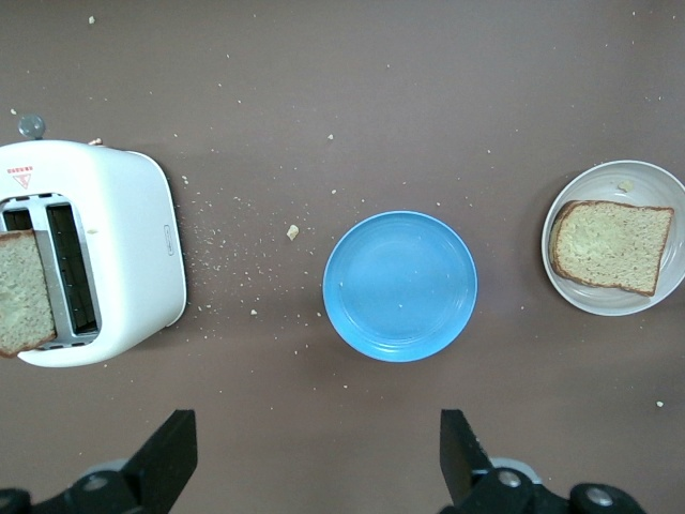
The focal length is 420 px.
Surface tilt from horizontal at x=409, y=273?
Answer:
around 1°
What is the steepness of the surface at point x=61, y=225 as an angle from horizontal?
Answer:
around 40°
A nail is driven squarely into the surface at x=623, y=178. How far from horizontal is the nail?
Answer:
around 76°
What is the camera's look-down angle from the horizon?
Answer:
around 82°
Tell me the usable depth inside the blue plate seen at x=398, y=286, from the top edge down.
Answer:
around 16 millimeters
